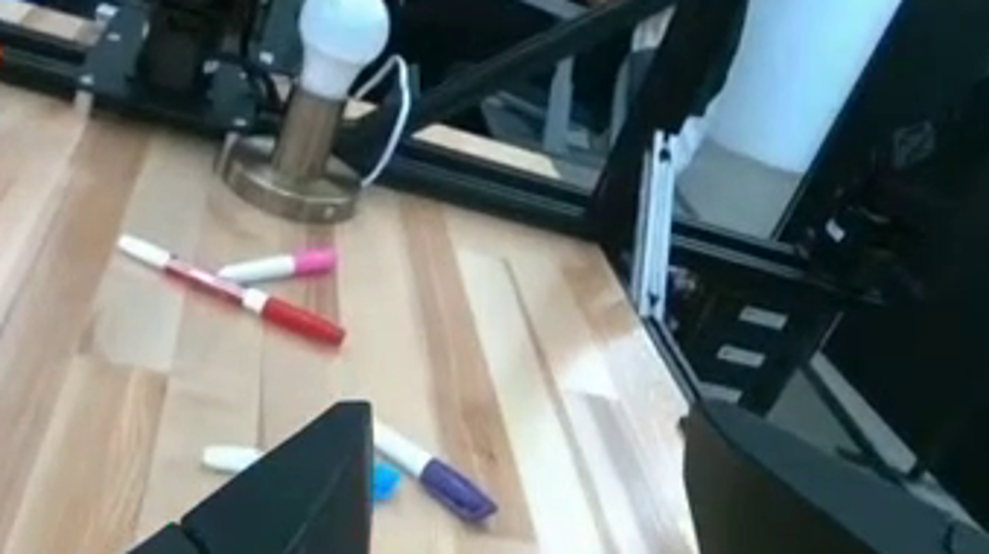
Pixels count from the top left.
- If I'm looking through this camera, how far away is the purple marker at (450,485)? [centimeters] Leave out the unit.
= 43.8
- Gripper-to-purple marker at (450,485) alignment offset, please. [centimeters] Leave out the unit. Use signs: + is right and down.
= [-1.2, 18.1]
